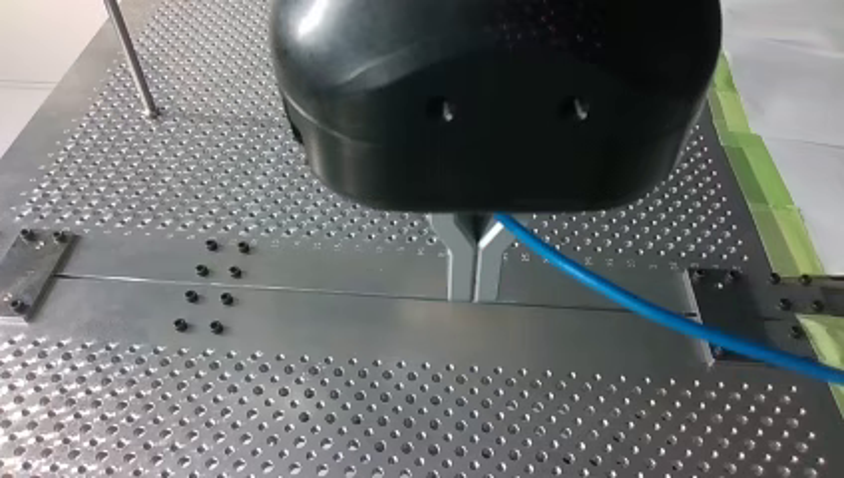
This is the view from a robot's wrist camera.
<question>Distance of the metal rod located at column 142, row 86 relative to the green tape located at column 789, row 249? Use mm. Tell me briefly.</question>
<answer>approx 694 mm</answer>
